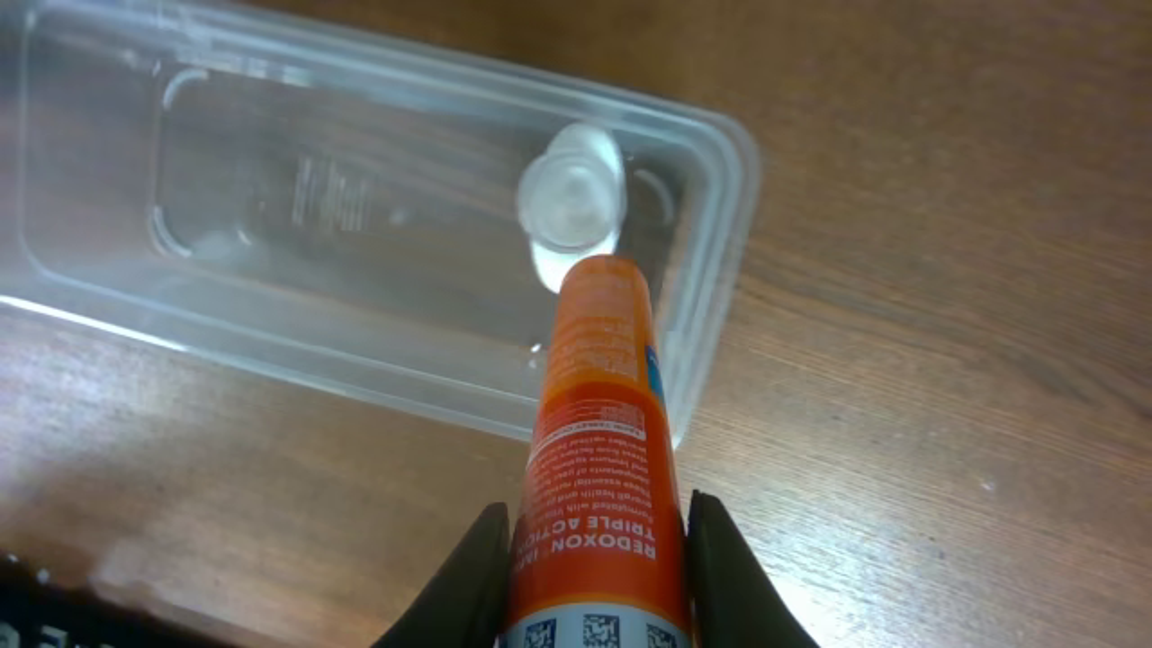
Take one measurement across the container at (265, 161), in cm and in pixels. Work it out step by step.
Real span: about 19.7 cm
Edge pixels: (311, 384), (393, 40)
Span in pixels = sqrt((393 - 311)^2 + (384 - 40)^2) = 354 px
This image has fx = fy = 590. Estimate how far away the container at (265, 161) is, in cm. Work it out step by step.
Depth = focal length * real span / span in pixels = 590 * 19.7 / 354 = 32.8 cm
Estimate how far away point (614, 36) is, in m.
0.291
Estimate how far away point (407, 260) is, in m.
0.321
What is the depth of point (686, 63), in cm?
29.1
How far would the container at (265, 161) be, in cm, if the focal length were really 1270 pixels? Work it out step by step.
Depth = focal length * real span / span in pixels = 1270 * 19.7 / 354 = 70.7 cm
